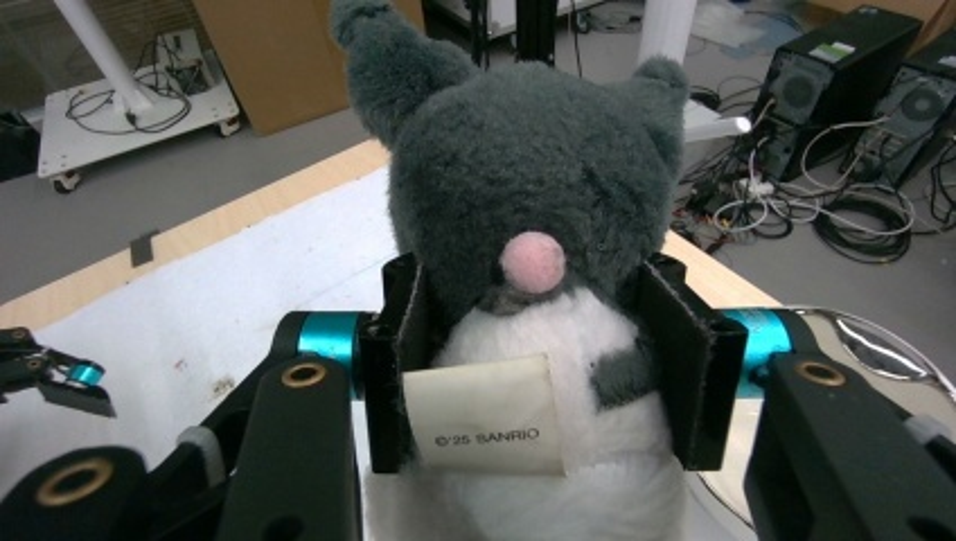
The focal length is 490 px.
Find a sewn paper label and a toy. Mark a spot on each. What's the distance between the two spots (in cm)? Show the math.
Sewn paper label: at (483, 418), depth ~ 6.9 cm
Toy: at (535, 152), depth ~ 7.9 cm
Offset in the image plane ~ 4.1 cm
Depth offset = 7.9 - 6.9 = 1.0 cm
Total distance = sqrt(offset in the image plane**2 + depth offset**2) = sqrt(4.1**2 + 1.0**2) = 4.2 cm
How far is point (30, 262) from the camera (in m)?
1.465
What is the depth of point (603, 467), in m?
0.073
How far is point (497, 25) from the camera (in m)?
1.910
